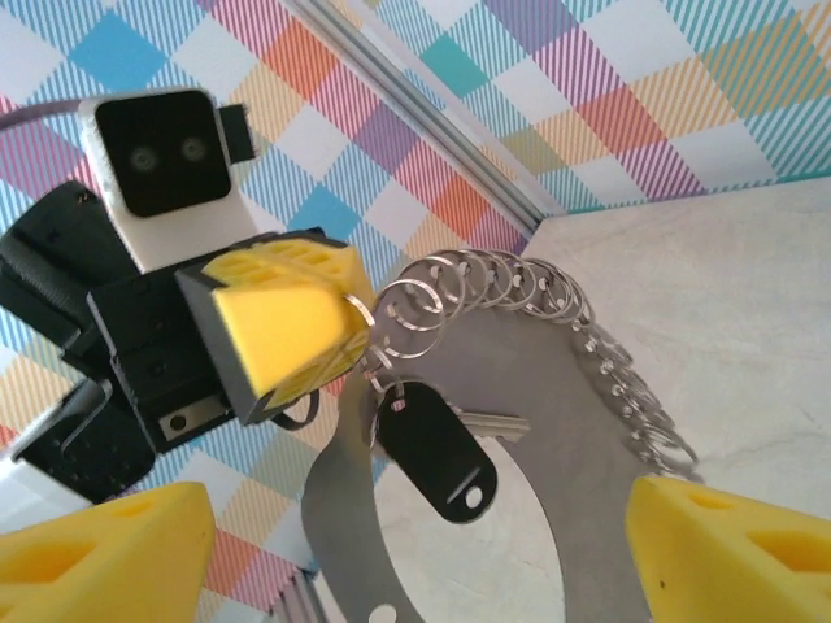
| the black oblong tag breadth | 0.021 m. |
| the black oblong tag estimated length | 0.045 m. |
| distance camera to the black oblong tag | 0.141 m. |
